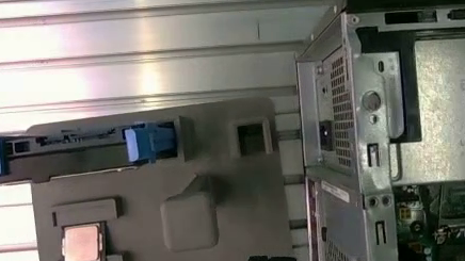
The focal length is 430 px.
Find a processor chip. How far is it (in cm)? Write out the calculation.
Pixel: (82, 241)
Endpoints: (62, 247), (102, 242)
Size in the image = sqrt((102 - 62)^2 + (247 - 242)^2) = 40 px
Actual size ≈ 3.4 cm
Distance from the camera = focal length * actual size / size in the image = 430 * 3.4 / 40 = 36.5 cm
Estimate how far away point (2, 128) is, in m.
0.376
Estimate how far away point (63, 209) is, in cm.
35.7
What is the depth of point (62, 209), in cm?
35.7
